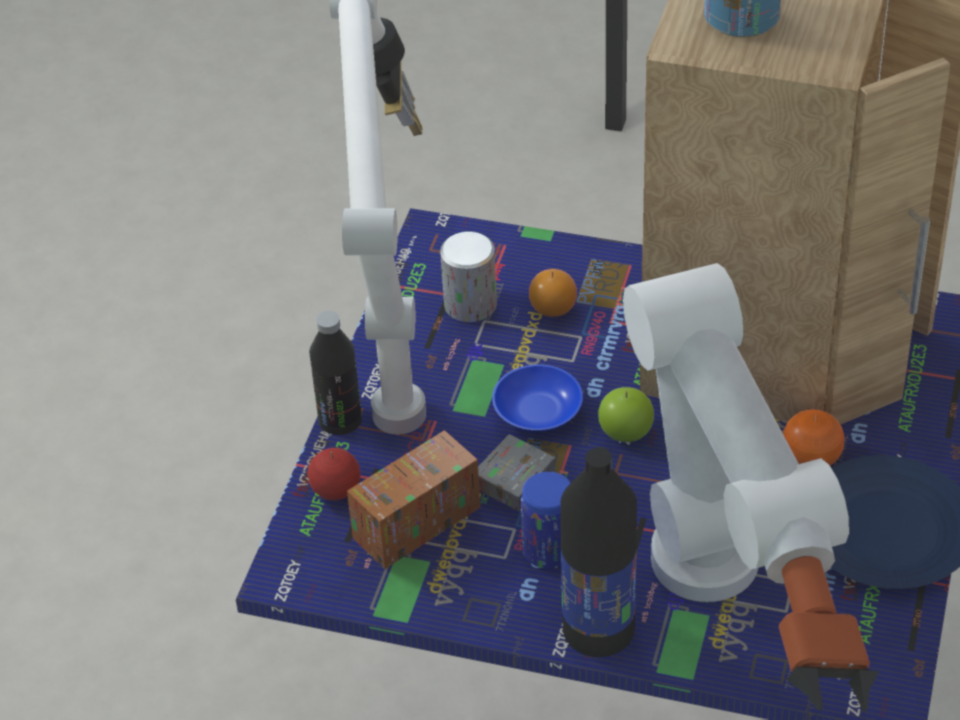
From where this photo was taken, how far away is the box seen at (414, 499)? I need it in centimeters. Answer in a sentence.
I'd estimate 271 cm.
How much distance separates the camera from the bottle seen at (598, 558)? I need it in centimeters. Tell me briefly.
Somewhere near 251 cm.
ok so the jar seen at (542, 519) and the spot at pixel (578, 227), which one is further away from the camera in this shot
Answer in a sentence.
It would be the spot at pixel (578, 227).
distance from camera to the spot at pixel (777, 592)? I need it in centimeters. Tell me briefly.
270 cm.
How distant is the jar seen at (542, 519) from the bottle seen at (598, 558)? I need it in centimeters. Tell me briefly.
Looks like 17 cm.
Which one is farther, camera-wise: the spot at pixel (119, 544) or the spot at pixel (570, 436)? Tell me briefly.
Probably the spot at pixel (119, 544).
Does the spot at pixel (421, 682) lie beyond 850 cm of the camera? True or false?
false
In the actual world, the spot at pixel (119, 544) is how far from the box seen at (414, 499)? I need it in centimeters. Tell me briefly.
Around 130 cm.
